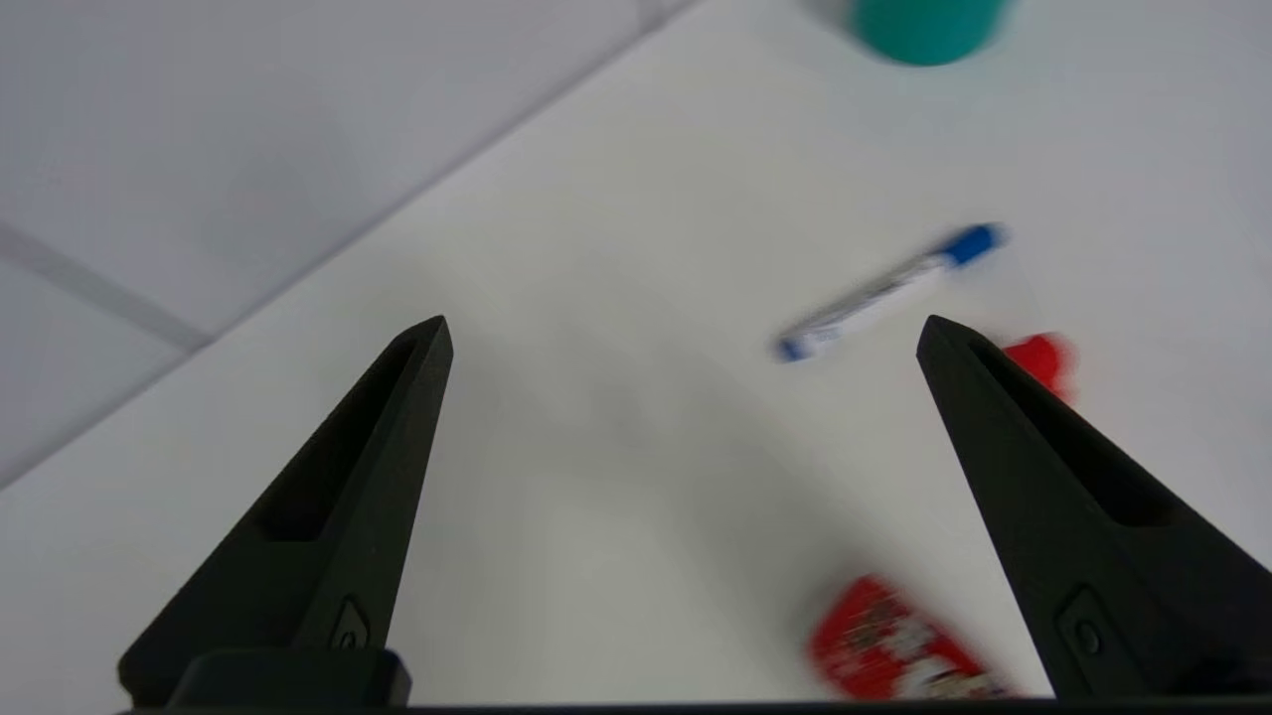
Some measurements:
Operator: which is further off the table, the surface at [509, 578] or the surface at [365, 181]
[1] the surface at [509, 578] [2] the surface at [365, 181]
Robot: 2
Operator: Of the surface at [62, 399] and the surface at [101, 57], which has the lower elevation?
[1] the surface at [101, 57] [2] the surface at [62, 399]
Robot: 2
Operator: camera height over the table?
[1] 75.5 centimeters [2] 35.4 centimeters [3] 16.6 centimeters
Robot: 2
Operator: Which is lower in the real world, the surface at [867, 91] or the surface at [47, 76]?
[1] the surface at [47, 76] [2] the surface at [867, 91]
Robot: 2
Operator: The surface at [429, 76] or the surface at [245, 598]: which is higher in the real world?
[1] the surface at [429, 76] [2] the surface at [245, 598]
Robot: 2
